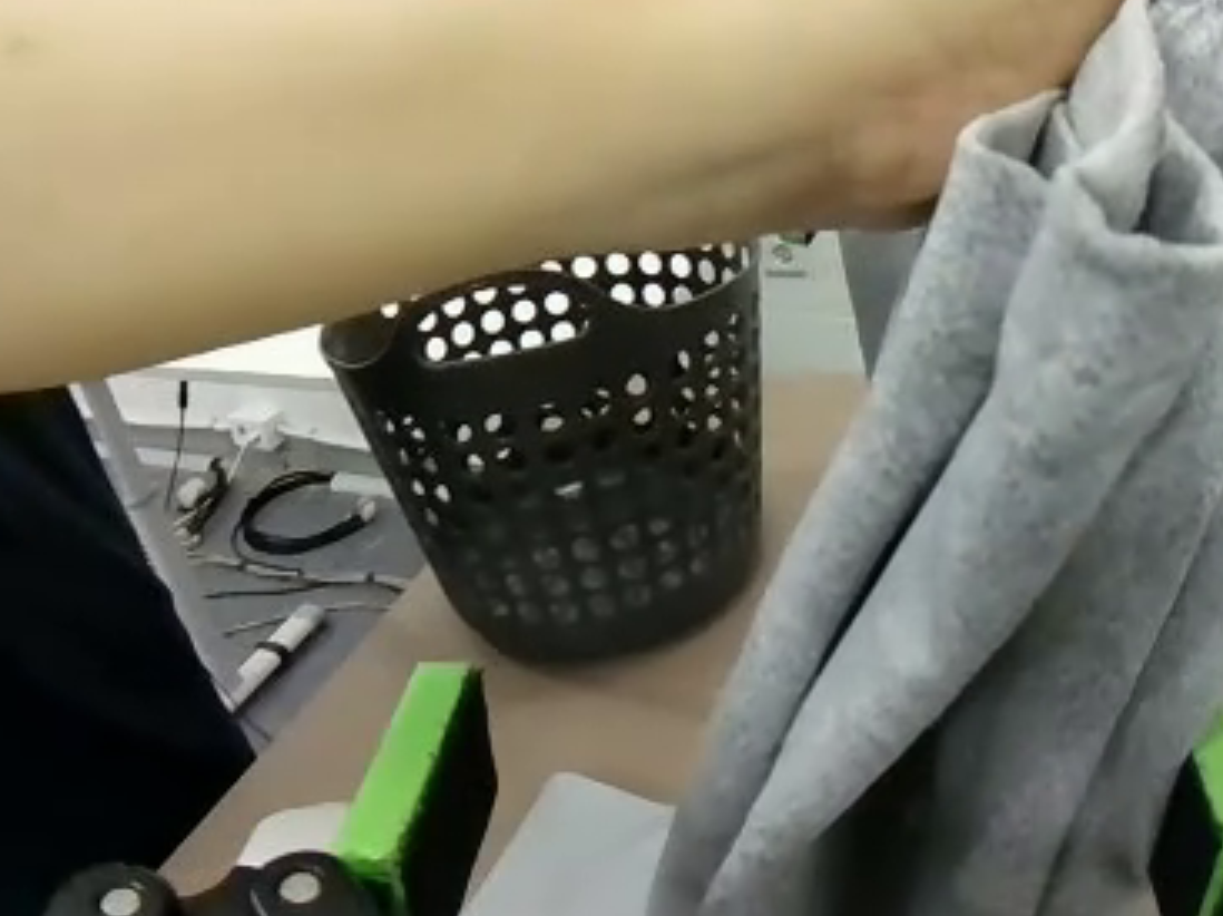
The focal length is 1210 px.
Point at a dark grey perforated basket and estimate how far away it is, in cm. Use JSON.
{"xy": [563, 409], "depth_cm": 54.7}
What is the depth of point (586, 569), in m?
0.601
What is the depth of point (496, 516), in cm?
58.2
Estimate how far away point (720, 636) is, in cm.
63.5
